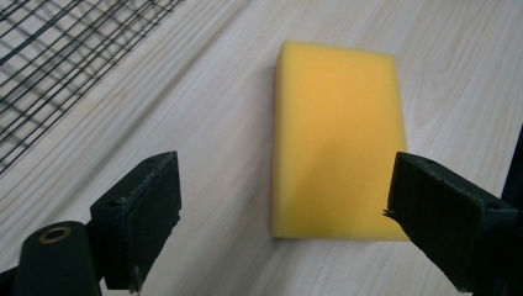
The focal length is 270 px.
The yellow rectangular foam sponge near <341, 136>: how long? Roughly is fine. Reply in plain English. Maybe 11 cm.
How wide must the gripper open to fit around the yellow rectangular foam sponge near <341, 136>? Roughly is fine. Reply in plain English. That'd be about 7 cm.
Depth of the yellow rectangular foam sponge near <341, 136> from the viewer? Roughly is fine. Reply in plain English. I'd say 14 cm.
